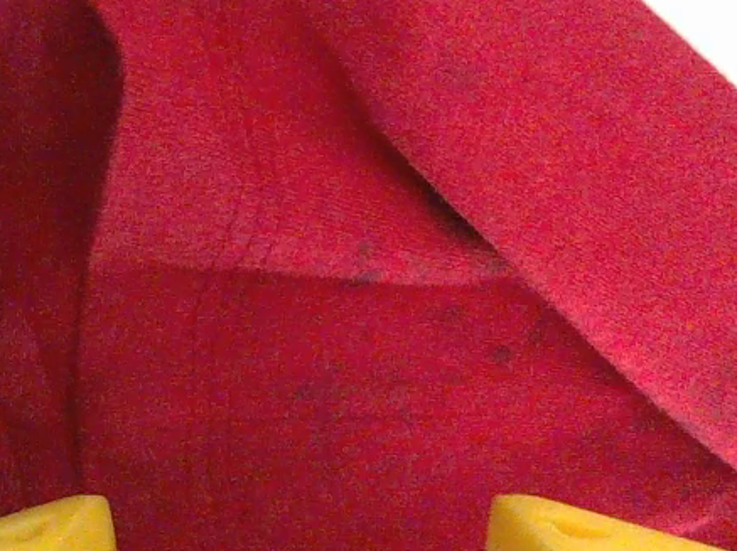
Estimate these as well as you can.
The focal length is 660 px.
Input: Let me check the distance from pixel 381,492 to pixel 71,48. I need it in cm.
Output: Approximately 8.7 cm
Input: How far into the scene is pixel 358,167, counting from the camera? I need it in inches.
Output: Approximately 4.1 in
